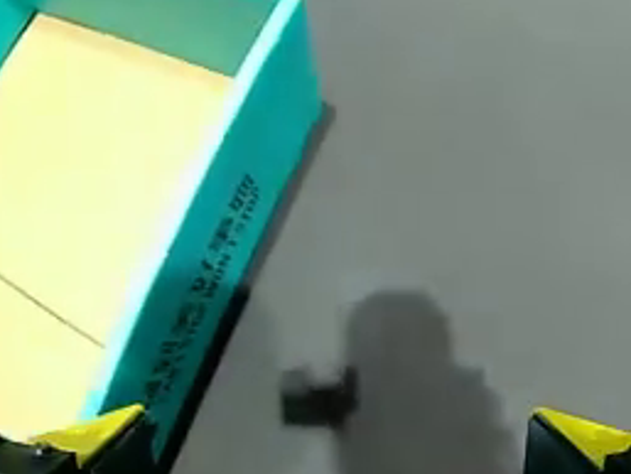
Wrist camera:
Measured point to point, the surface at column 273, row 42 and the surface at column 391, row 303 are 18.6 centimetres apart.
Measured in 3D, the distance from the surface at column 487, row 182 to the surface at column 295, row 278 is 14.5 centimetres.
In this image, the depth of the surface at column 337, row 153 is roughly 35.2 centimetres.
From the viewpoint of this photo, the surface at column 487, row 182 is 34.1 centimetres away.
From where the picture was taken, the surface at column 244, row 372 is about 33.4 centimetres away.
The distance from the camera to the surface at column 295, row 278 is 34.1 centimetres.
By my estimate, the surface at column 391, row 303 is 33.4 centimetres from the camera.
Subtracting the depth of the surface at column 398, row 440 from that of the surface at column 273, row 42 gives -10.3 centimetres.
